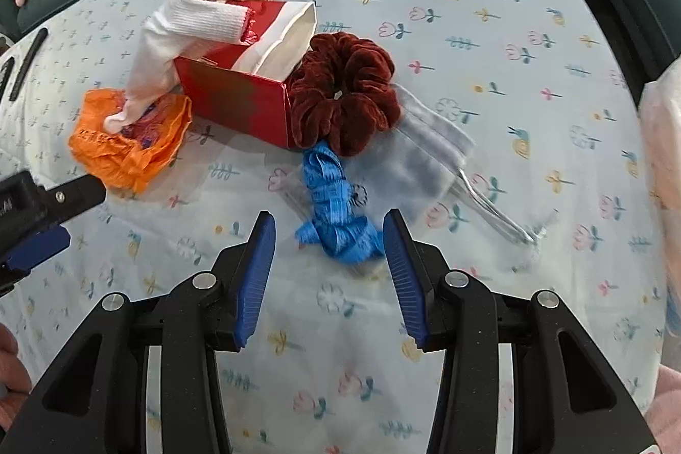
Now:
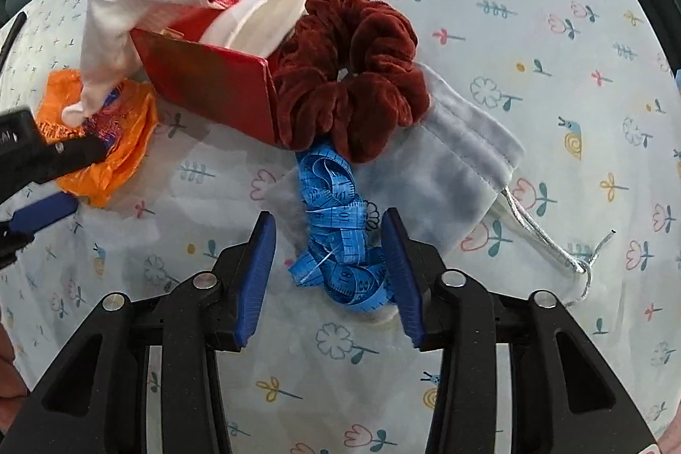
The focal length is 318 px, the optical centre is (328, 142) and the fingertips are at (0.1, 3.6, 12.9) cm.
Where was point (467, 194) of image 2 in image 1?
[430, 175]
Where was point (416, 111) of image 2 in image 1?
[390, 119]
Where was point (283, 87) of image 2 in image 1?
[295, 102]
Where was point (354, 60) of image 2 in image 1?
[347, 84]
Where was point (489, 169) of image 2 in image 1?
[446, 157]
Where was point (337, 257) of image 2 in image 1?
[328, 220]
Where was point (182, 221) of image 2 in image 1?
[210, 208]
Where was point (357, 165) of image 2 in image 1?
[347, 158]
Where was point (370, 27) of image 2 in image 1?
[357, 60]
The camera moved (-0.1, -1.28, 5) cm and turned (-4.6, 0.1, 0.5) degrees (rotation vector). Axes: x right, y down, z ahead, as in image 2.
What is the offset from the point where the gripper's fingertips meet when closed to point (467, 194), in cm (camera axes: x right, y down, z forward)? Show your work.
Same point in image 1: (430, 175)
Lens distortion: too large to triangulate
Estimated depth: about 12.0 cm
Right of the camera: about 5.7 cm
Down from the camera: about 2.1 cm
Offset = (right, down, depth) - fingertips = (5.7, 2.1, 12.0) - (0.1, 3.6, 12.9) = (5.6, -1.5, -0.9) cm
Is that point where the fingertips would close? no
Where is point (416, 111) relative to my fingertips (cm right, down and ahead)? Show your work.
Same point in image 1: (390, 119)
Lens distortion: too large to triangulate
Estimated depth: about 12.7 cm
Right of the camera = (x - centre x) * depth / focal length = (416 - 328) * 12.7 / 318 = 3.5 cm
Down from the camera = (y - centre y) * depth / focal length = (111 - 142) * 12.7 / 318 = -1.2 cm
Offset = (right, down, depth) - fingertips = (3.5, -1.2, 12.7) - (0.1, 3.6, 12.9) = (3.4, -4.8, -0.2) cm
Is that point where the fingertips would close? no
